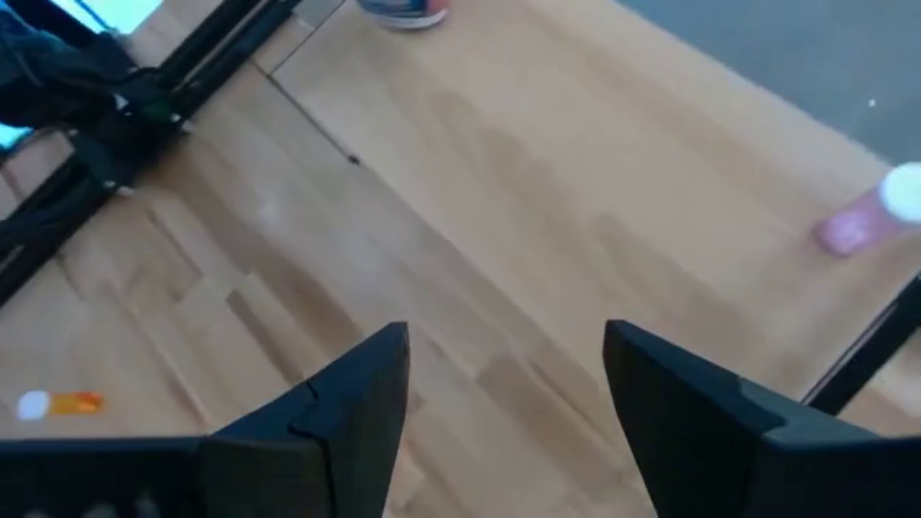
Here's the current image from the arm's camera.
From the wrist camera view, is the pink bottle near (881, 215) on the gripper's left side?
No
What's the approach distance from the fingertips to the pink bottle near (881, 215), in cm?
9.8
